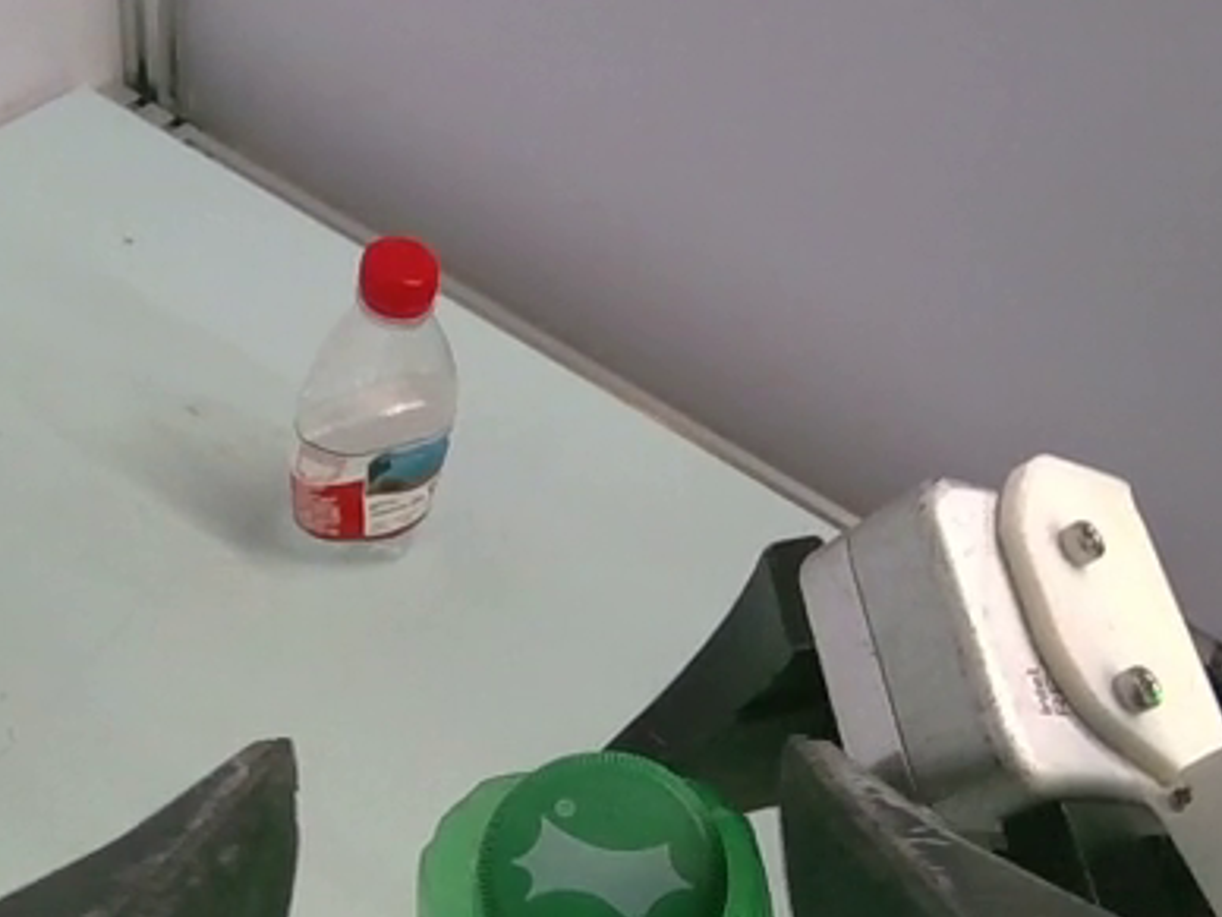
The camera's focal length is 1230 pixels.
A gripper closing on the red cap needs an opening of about 3.1 cm.
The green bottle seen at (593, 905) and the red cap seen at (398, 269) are 38.9 cm apart.
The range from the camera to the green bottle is 14.3 cm.
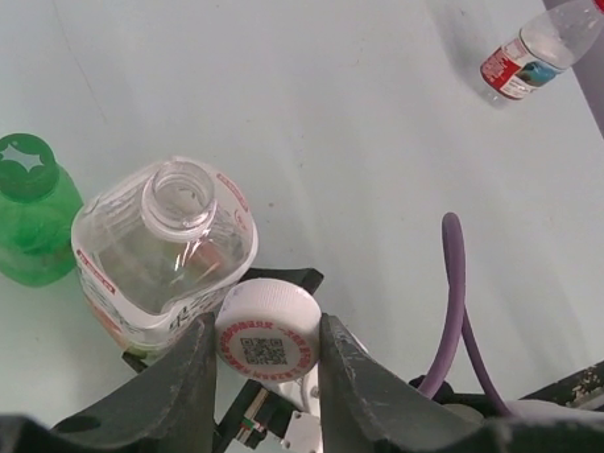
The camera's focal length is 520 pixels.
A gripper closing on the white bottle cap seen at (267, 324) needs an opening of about 2.8 cm.
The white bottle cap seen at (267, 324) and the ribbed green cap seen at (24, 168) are 17.8 cm apart.
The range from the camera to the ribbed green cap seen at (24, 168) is 25.0 cm.
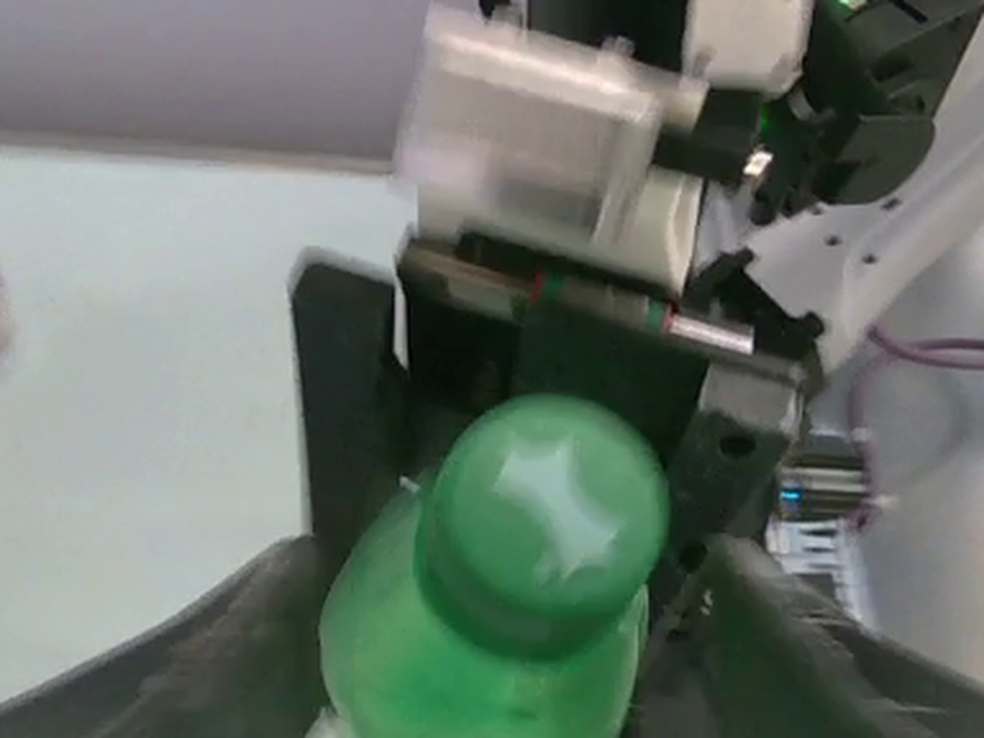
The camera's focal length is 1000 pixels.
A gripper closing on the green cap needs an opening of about 2.9 cm.
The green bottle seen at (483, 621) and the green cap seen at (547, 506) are 1.8 cm apart.
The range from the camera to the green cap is 12.3 cm.
